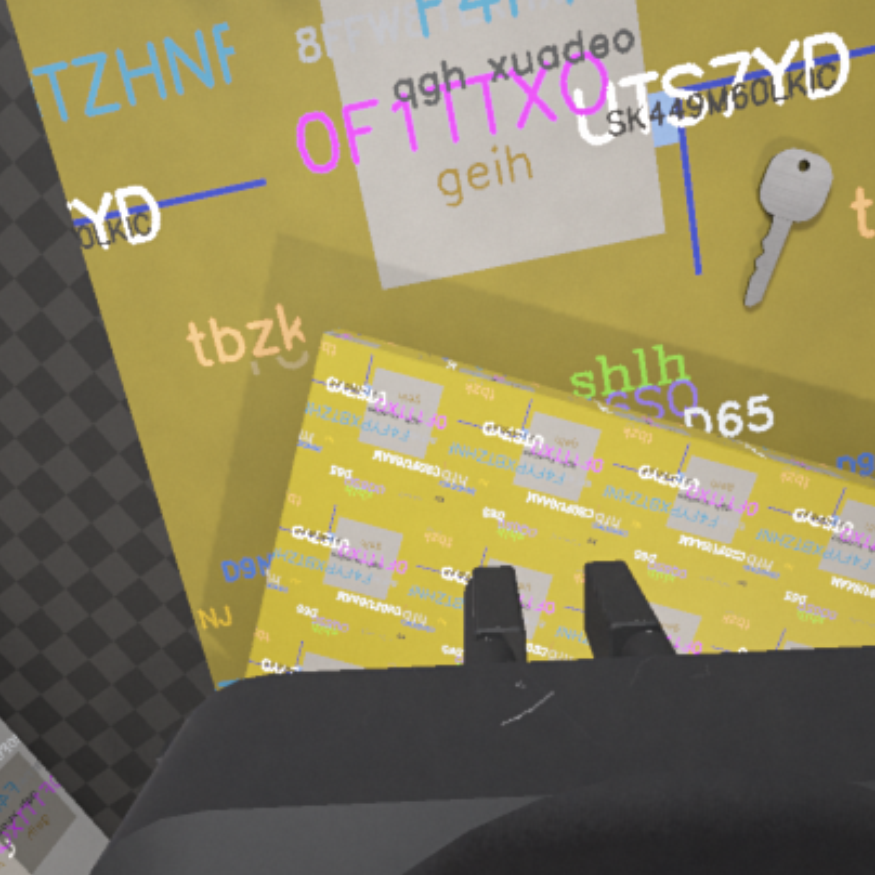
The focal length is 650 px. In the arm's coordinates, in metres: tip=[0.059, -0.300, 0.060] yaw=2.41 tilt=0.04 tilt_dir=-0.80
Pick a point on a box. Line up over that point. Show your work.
Box: at (555, 501)
Where the gripper would land: (529, 483)
Error right in the picture ≈ 0.009 m
Error up in the picture ≈ -0.007 m
Picture right, in the arm's axes = (cos(yaw), sin(yaw)) = (cos(2.41), sin(2.41)) = (-0.744, 0.668)
Picture up, in the arm's axes = (-sin(yaw), cos(yaw)) = (-0.668, -0.744)
Move = error right × picture right + error up × picture up = 0.009 × (-0.744, 0.668) + (-0.007) × (-0.668, -0.744) = (-0.002, 0.011) m
New position = tip + move = (0.059, -0.300) + (-0.002, 0.011) = (0.057, -0.289) m
Distance to move = √((-0.002)² + 0.011²) = 0.011 m
Lined up before moving (within 0.02 m)? 0.011 < 0.02, so yes
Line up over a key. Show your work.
Key: at (785, 209)
Where the gripper would land: (529, 483)
Error right in the picture ≈ 0.092 m
Error up in the picture ≈ 0.088 m
Picture right, in the arm's axes = (cos(yaw), sin(yaw)) = (cos(2.41), sin(2.41)) = (-0.744, 0.668)
Picture up, in the arm's axes = (-sin(yaw), cos(yaw)) = (-0.668, -0.744)
Move = error right × picture right + error up × picture up = 0.092 × (-0.744, 0.668) + 0.088 × (-0.668, -0.744) = (-0.127, -0.004) m
New position = tip + move = (0.059, -0.300) + (-0.127, -0.004) = (-0.068, -0.304) m
Distance to move = √((-0.127)² + (-0.004)²) = 0.127 m
Lined up before moving (within 0.02 m)? 0.127 ≥ 0.02, so no
